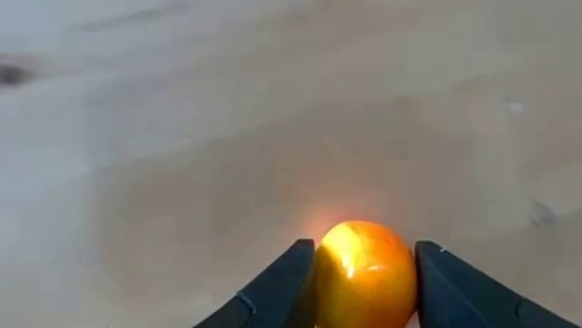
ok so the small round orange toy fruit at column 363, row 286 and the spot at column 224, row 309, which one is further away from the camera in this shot small round orange toy fruit at column 363, row 286
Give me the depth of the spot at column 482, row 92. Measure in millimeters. 111
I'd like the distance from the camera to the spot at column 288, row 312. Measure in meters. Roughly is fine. 0.07
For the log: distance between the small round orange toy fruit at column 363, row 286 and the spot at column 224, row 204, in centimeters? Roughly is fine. 4
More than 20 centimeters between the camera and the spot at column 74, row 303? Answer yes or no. No
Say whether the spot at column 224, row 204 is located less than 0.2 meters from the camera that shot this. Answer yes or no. Yes
